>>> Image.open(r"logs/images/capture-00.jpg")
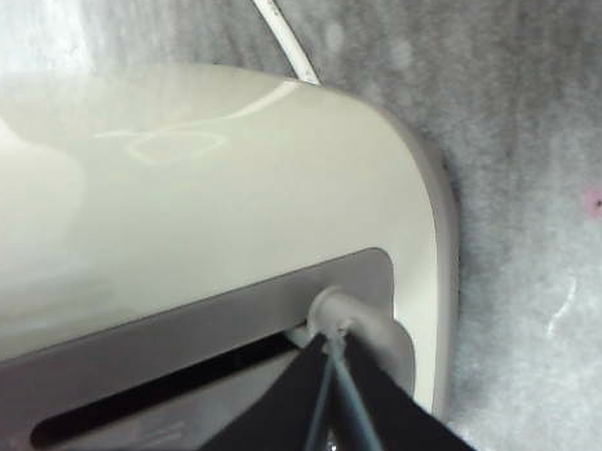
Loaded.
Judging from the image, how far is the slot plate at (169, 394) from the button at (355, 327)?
Approximately 0.046 m
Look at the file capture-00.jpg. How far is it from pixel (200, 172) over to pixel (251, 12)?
Approximately 0.165 m
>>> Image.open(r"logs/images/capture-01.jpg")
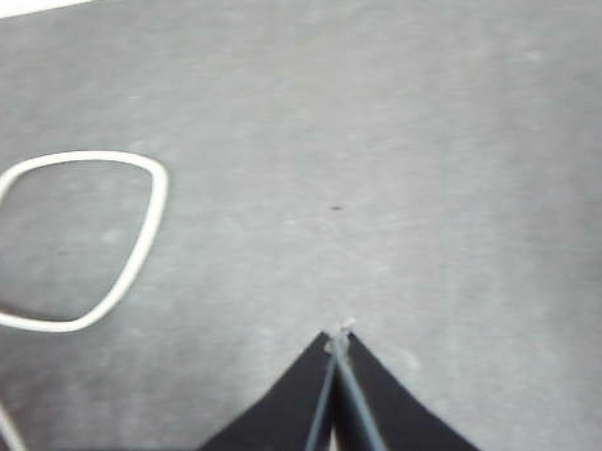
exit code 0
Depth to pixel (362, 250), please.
Approximately 0.453 m
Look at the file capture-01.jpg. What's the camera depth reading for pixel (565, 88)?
Approximately 0.483 m
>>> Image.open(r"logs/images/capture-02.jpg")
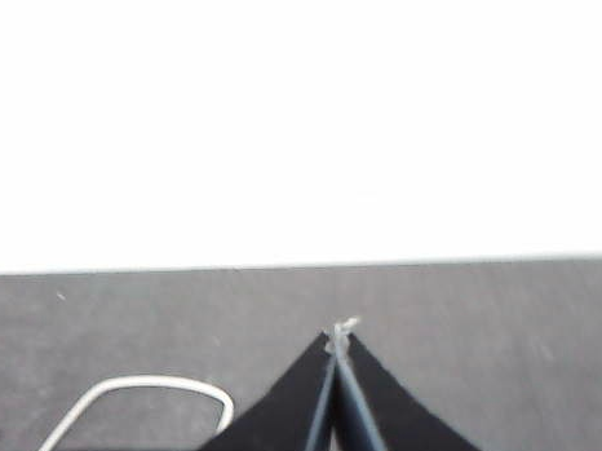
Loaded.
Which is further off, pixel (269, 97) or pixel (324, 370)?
Pixel (269, 97)
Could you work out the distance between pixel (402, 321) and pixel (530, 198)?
Approximately 0.226 m
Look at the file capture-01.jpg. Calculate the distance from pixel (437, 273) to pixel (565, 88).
Approximately 0.202 m
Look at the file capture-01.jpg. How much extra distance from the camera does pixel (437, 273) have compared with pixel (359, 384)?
Approximately 0.332 m
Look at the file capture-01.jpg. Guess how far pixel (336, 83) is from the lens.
Approximately 0.528 m
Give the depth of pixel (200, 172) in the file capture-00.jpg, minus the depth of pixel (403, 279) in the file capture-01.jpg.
-0.289 m
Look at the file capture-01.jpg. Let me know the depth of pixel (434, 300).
Approximately 0.424 m
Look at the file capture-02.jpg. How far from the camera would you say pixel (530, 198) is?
Approximately 0.709 m
